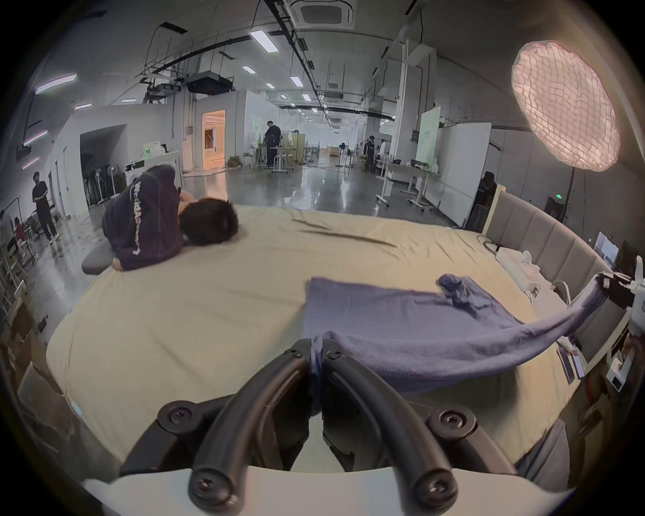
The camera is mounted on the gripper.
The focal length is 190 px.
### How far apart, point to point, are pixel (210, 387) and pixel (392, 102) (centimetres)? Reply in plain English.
About 806 centimetres.

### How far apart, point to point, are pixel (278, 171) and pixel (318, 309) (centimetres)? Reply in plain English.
About 549 centimetres.

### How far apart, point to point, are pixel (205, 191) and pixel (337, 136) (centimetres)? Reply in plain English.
About 476 centimetres.

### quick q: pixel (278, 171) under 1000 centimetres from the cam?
yes

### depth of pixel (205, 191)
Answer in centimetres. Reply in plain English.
I'd estimate 336 centimetres.

